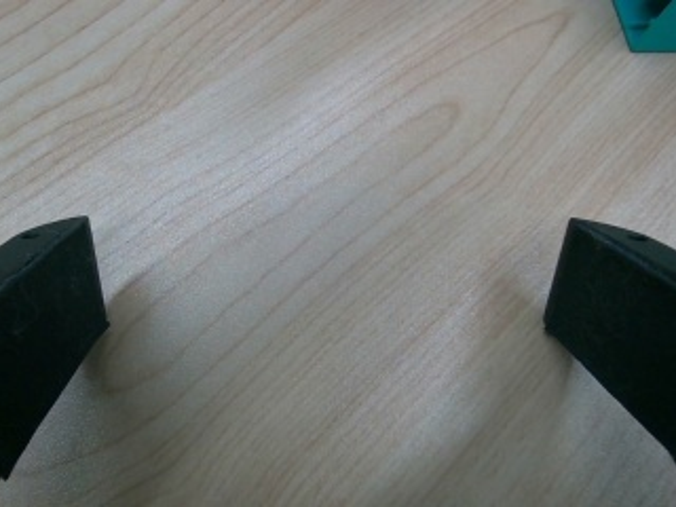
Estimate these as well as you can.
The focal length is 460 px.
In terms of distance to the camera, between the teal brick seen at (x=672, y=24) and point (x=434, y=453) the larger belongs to the teal brick seen at (x=672, y=24).
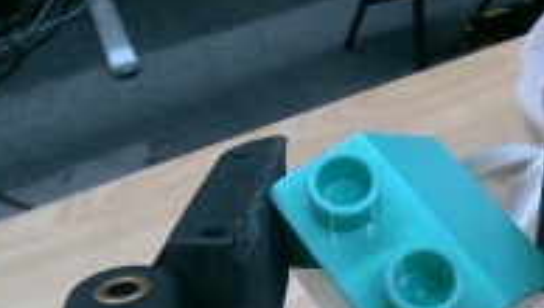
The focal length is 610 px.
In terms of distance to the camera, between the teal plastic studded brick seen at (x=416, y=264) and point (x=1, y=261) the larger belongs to point (x=1, y=261).
